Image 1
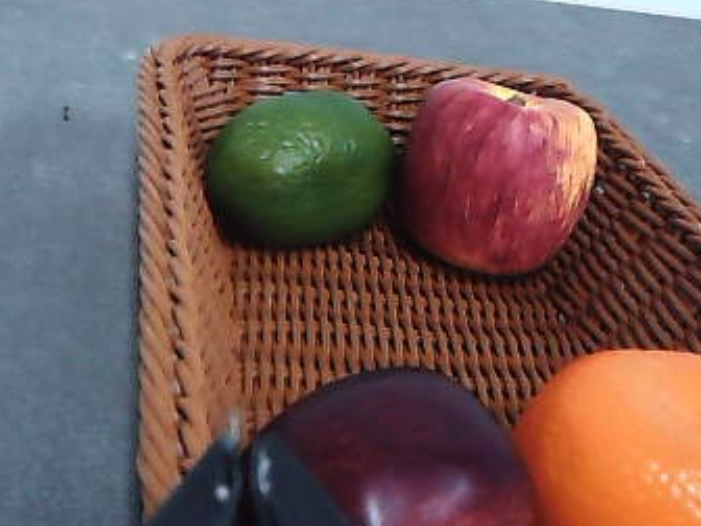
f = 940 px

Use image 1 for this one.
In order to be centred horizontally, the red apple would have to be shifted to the left.
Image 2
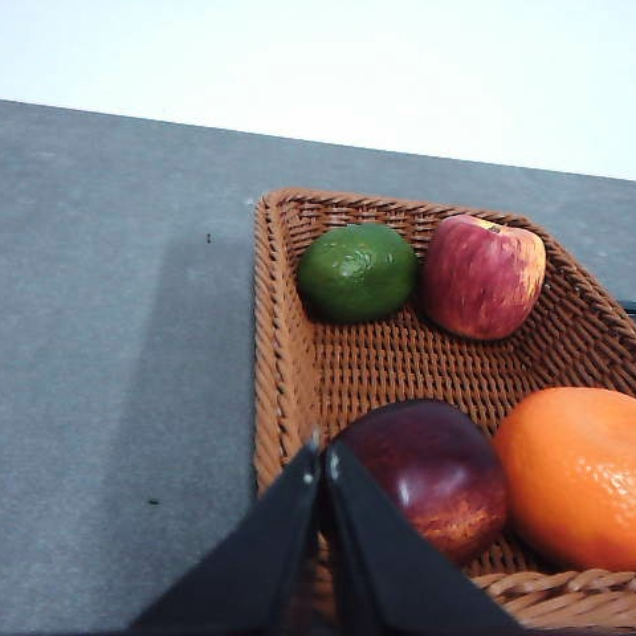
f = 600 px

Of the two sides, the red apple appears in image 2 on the right.
